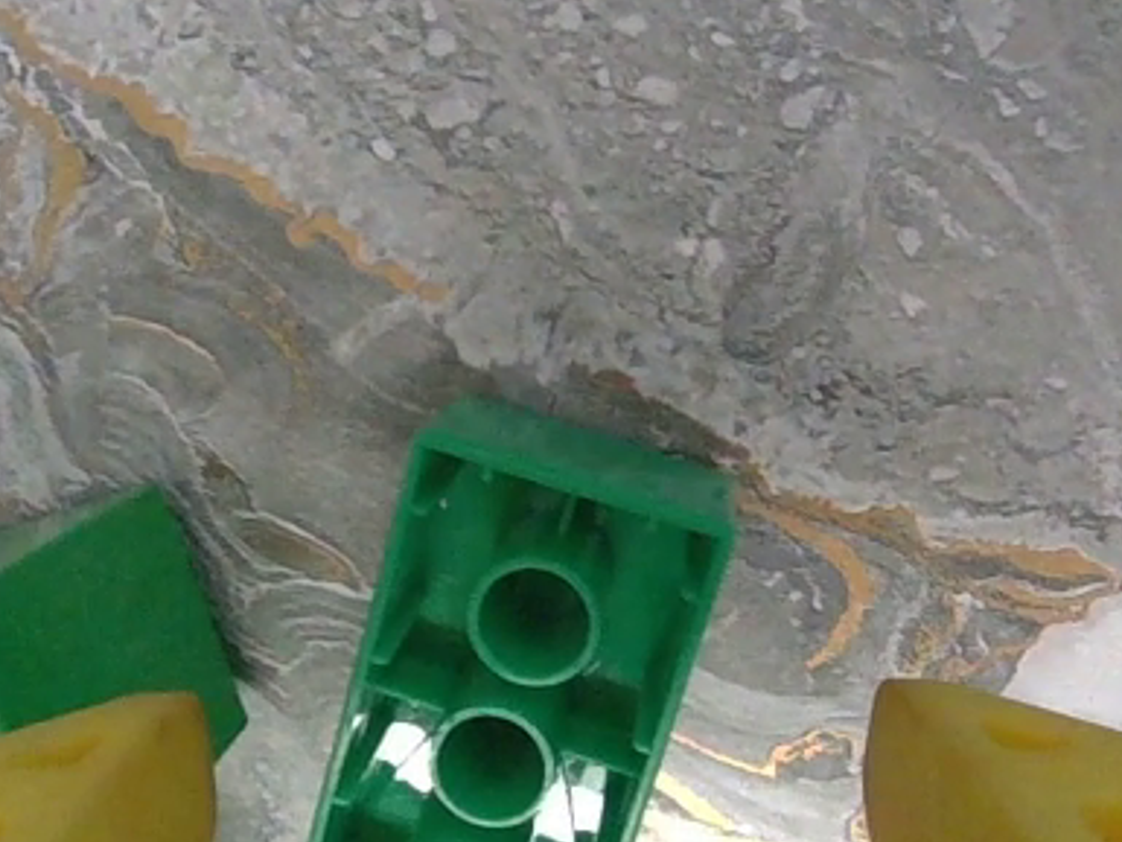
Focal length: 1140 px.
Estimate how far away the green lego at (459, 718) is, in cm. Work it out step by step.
Actual size ≈ 3.0 cm
Edges: (351, 688), (654, 774)
Apparent size = √((654 - 351)² + (774 - 688)²) = 315 px
Depth = focal length · actual size / apparent size = 1140 · 3.0 / 315 = 10.9 cm
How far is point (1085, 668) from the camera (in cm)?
12.5
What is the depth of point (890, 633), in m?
0.13
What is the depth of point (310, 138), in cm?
13.1
